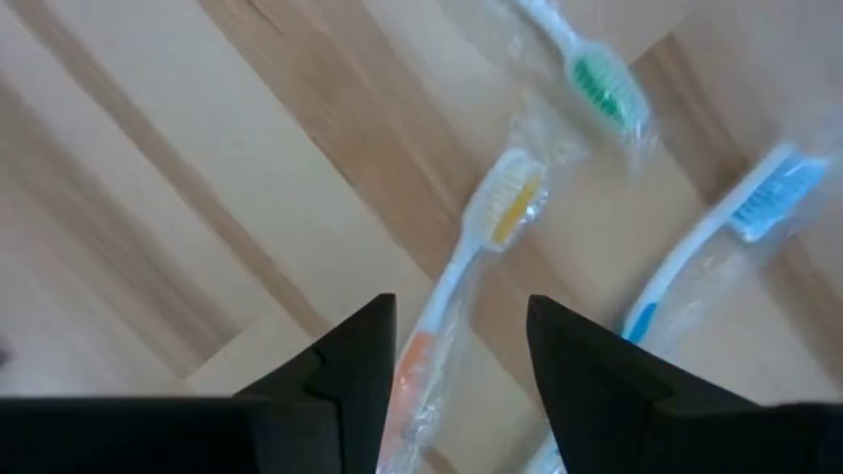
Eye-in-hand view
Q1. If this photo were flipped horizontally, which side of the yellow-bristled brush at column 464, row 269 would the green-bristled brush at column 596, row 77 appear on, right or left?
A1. Left

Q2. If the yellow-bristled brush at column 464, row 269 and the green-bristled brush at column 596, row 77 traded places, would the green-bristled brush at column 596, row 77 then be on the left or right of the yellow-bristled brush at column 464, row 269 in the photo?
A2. Left

